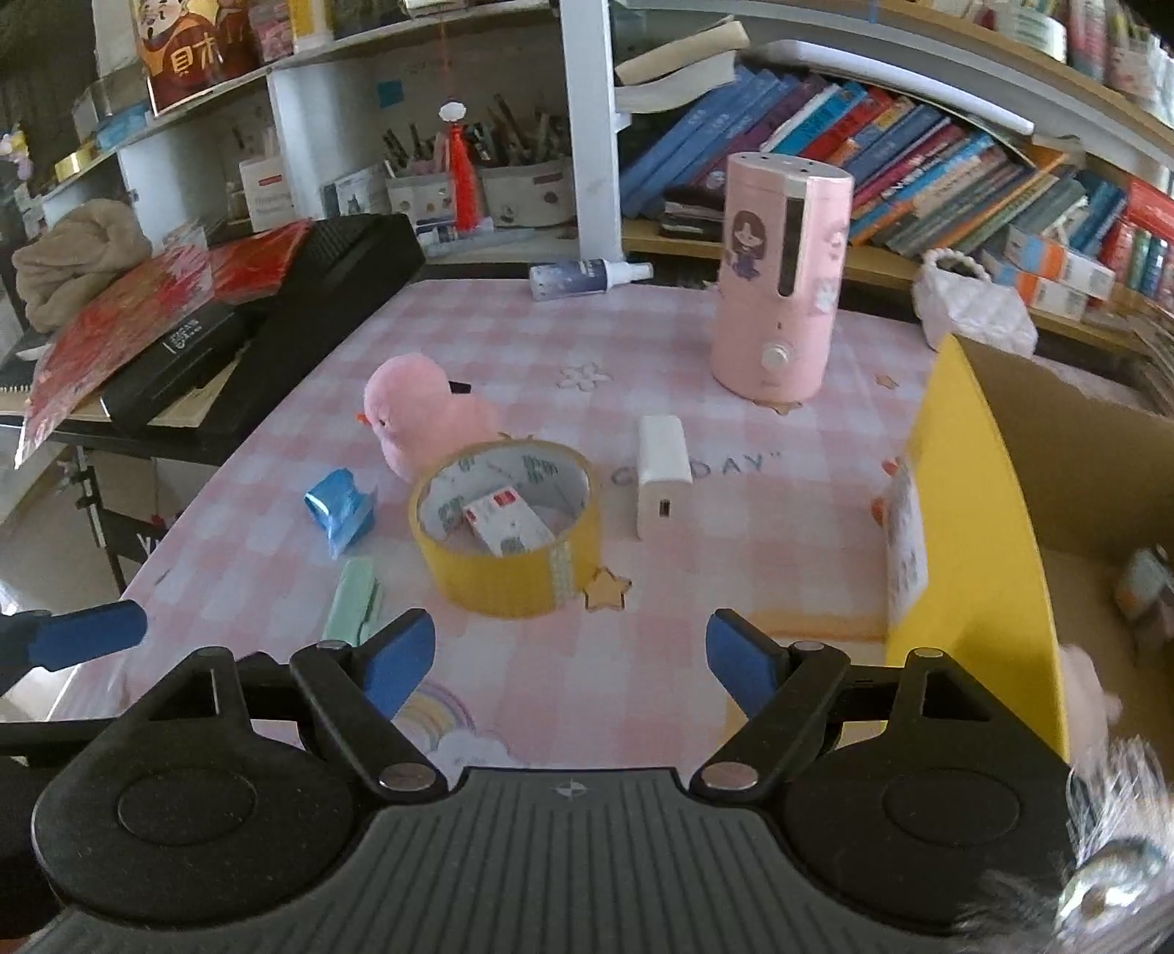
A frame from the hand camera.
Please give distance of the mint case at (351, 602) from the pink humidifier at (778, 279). About 29.3 centimeters apart.
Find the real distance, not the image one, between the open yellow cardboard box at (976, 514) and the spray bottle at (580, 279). It comes to 41.1 centimeters.
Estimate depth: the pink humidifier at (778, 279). Depth: 29.5 centimeters.
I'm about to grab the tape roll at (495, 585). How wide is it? Around 8.4 centimeters, I'd say.
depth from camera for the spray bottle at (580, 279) It's roughly 48.6 centimeters from the lens.
